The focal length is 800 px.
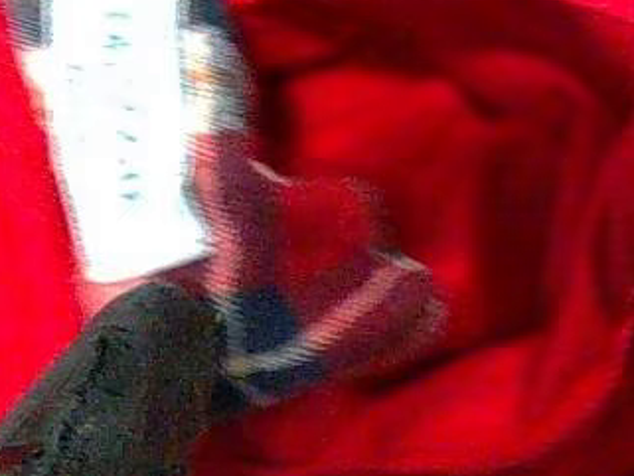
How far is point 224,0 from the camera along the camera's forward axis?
12.2 cm

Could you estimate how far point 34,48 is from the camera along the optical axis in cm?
11.5

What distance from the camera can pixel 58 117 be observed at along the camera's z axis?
0.371ft

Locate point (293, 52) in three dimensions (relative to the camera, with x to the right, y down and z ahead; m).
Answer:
(-0.004, -0.033, 0.143)

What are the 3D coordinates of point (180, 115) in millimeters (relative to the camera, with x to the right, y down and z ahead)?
(-19, -17, 114)

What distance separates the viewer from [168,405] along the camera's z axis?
0.081 m

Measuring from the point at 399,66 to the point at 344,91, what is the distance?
1.1 centimetres

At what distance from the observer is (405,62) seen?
0.142m

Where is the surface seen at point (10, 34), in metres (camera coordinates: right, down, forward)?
(-0.045, -0.030, 0.119)

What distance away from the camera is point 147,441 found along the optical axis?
0.074 m

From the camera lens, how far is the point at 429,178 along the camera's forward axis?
14.4 cm

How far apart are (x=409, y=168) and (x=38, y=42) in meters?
0.065

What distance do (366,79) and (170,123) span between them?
46 mm

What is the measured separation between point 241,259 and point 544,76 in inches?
2.32

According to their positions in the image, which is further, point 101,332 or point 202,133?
point 202,133

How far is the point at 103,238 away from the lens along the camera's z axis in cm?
11.1

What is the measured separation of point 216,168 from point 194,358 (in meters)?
0.032

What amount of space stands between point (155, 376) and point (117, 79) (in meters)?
0.052

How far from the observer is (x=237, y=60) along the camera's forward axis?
11.9cm
